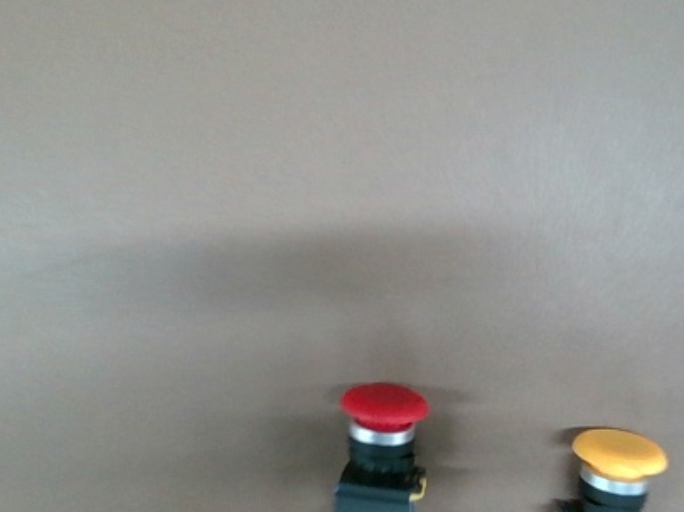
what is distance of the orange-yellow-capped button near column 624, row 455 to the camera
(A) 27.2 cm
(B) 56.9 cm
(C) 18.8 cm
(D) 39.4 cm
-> A
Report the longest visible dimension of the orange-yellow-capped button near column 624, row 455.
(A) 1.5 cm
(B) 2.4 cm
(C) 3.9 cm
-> C
